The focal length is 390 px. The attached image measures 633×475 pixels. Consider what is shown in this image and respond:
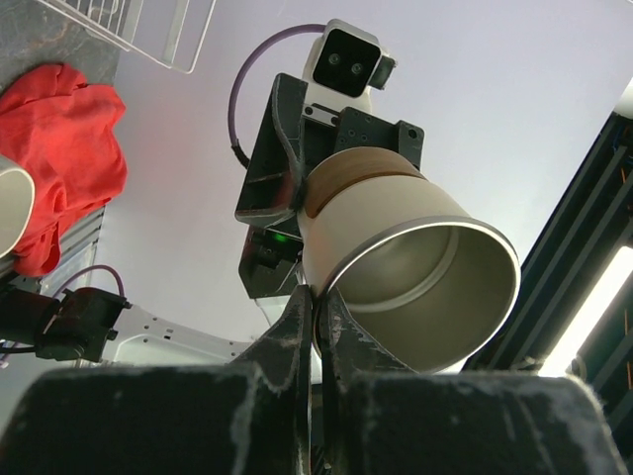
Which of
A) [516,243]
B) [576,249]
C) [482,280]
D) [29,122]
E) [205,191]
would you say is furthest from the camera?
[576,249]

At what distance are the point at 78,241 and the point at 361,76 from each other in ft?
2.088

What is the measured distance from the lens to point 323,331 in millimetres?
99

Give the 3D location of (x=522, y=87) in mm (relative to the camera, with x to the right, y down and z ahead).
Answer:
(391, -292, 747)

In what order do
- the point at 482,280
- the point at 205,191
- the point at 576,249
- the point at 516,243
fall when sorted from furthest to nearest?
the point at 576,249
the point at 516,243
the point at 205,191
the point at 482,280

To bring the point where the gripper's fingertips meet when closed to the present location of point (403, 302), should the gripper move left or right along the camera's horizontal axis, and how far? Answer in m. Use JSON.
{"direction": "right", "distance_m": 0.041}

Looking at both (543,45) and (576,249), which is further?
(576,249)

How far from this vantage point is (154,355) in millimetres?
499

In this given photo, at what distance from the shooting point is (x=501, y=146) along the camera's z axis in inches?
31.05

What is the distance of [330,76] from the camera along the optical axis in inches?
11.31

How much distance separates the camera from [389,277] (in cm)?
18.5

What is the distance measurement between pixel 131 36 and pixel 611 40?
84.2cm

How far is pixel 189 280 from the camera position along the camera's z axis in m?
0.846

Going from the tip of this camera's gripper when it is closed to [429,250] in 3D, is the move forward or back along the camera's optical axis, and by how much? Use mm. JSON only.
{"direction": "forward", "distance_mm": 30}

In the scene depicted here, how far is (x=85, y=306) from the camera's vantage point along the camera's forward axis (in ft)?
1.580

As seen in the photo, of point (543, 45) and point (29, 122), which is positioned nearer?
point (29, 122)

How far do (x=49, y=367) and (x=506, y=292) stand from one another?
85.1 centimetres

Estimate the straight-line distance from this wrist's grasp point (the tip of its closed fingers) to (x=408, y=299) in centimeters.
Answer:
5.8

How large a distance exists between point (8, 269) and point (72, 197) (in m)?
0.123

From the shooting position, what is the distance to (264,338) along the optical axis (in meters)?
0.090

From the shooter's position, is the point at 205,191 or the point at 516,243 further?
the point at 516,243

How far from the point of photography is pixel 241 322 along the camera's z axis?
0.898 meters

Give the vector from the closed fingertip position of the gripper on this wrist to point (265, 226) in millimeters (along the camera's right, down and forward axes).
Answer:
(-30, -25, 68)

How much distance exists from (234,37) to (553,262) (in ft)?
8.097

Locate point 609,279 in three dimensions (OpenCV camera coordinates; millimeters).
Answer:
(1556, 231, 2066)

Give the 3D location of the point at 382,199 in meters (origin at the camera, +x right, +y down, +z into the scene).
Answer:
(0.021, -0.013, 0.135)

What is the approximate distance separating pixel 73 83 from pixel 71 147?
7.8cm
